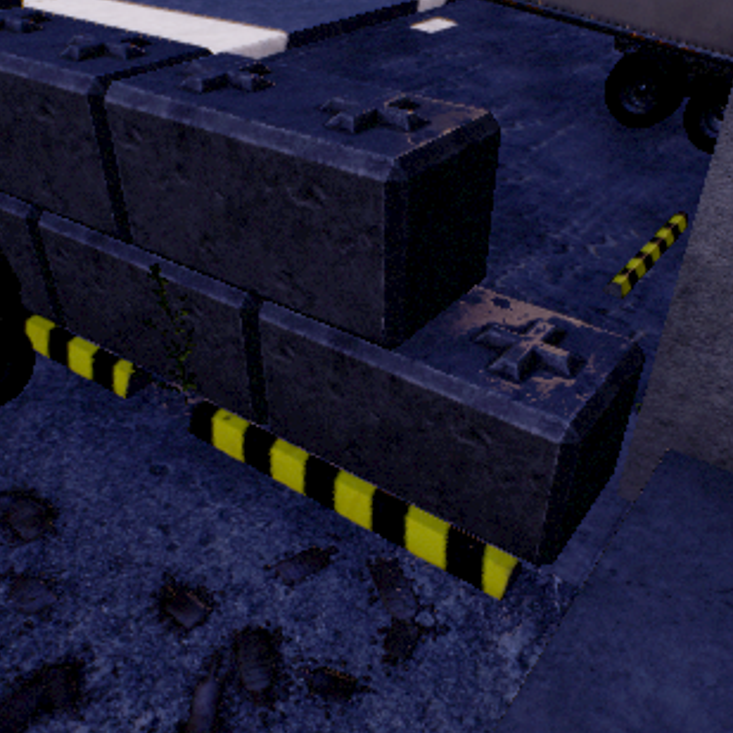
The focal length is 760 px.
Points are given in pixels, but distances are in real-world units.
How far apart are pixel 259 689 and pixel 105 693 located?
67cm

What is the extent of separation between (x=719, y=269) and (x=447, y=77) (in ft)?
35.1

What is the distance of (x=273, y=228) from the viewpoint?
3.92 meters

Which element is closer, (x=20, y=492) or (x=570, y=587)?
(x=570, y=587)

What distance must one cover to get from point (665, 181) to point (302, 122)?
7.94 metres

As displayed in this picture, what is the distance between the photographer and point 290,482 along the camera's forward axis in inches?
171

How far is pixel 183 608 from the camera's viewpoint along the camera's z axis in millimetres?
3675

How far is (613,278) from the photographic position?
309 inches

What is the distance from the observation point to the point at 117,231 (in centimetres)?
478

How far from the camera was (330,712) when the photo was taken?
3221mm

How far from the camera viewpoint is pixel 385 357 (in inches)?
155

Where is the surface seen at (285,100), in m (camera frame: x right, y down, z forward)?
(-0.41, -1.36, 4.02)

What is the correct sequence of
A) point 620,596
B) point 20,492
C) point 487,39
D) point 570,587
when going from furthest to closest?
point 487,39, point 20,492, point 570,587, point 620,596

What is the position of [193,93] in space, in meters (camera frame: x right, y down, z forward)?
(-0.90, -1.42, 4.10)

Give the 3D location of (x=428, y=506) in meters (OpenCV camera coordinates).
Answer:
(0.36, 0.80, 4.23)

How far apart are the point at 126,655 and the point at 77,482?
4.15 ft

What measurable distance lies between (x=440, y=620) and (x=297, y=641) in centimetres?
69

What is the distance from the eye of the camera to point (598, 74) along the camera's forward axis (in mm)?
13890

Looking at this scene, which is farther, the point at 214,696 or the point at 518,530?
the point at 518,530

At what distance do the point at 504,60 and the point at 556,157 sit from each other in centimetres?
444

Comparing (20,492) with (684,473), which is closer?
(684,473)

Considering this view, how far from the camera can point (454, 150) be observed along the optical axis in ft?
11.9

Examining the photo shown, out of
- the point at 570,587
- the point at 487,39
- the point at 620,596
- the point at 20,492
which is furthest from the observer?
the point at 487,39
